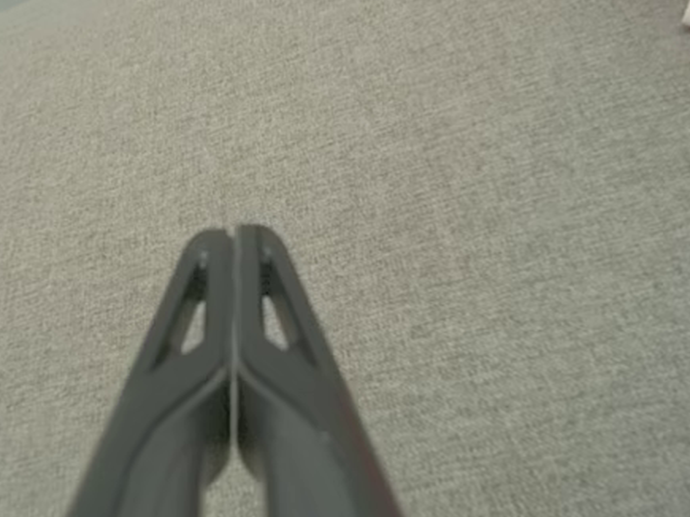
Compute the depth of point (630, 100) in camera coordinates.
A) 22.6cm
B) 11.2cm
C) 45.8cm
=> A
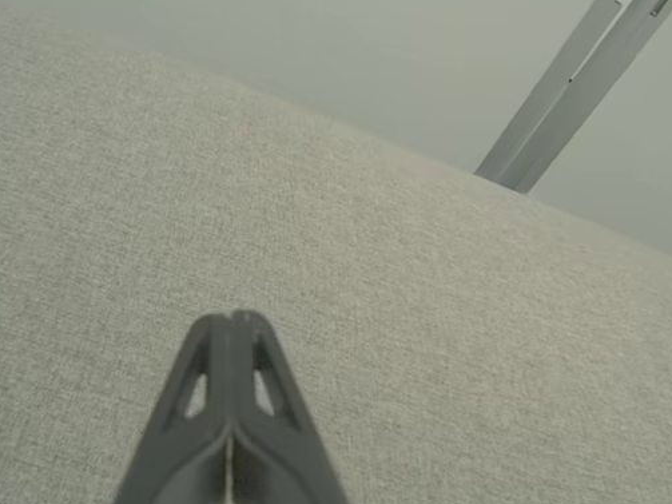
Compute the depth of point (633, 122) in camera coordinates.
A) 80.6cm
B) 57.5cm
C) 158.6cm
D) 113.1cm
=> A
